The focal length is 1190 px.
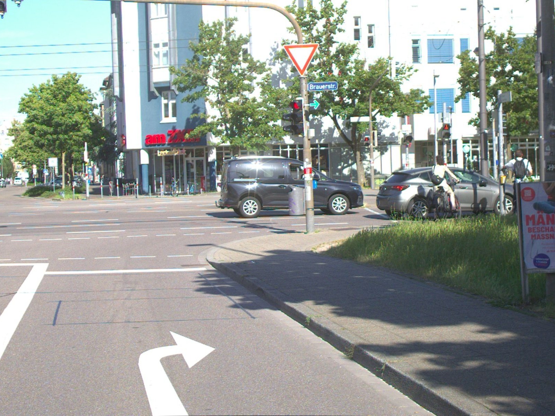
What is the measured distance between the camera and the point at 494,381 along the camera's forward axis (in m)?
8.13

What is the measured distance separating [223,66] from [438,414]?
226 ft

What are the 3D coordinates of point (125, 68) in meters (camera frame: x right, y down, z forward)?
(-10.13, -9.23, 79.03)

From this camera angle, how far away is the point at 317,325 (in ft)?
38.8

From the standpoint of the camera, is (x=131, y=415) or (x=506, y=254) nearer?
(x=131, y=415)

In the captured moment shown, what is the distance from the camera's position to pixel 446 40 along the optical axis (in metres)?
79.1

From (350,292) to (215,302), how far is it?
1.71 m

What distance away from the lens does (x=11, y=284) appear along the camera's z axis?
1758 centimetres

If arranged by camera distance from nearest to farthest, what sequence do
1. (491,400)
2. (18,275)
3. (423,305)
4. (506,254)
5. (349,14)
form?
1. (491,400)
2. (423,305)
3. (506,254)
4. (18,275)
5. (349,14)

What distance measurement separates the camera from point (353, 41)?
2744 inches

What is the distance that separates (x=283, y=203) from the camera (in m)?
36.2

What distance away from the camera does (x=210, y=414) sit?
779 cm

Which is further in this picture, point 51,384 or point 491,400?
point 51,384

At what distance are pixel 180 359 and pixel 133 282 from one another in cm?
773

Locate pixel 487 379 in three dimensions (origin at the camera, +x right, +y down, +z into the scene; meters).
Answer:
(1.43, 1.16, 8.15)

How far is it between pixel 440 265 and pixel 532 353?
6229mm

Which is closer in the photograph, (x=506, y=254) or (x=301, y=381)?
(x=301, y=381)

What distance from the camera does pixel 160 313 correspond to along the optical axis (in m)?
13.4

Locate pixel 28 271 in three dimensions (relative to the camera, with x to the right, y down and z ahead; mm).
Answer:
(-4156, 1049, 19744)

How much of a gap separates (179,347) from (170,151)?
68.8 meters

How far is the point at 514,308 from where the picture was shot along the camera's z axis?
11708 millimetres

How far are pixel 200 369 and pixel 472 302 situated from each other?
3937 millimetres

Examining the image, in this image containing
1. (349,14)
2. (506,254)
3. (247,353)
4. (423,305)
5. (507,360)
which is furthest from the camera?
(349,14)
